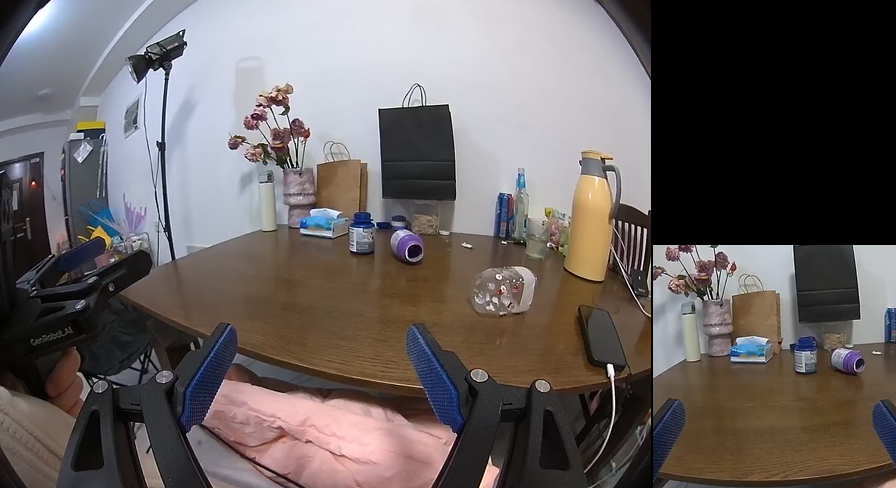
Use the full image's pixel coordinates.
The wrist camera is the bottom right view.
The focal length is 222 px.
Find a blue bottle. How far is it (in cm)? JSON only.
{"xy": [805, 355], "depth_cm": 61.8}
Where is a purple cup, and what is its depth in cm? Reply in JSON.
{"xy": [847, 361], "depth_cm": 57.7}
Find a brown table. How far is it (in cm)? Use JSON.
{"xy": [779, 416], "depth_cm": 38.9}
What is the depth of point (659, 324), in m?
1.061
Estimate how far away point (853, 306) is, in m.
0.874
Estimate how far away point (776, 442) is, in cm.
30.1
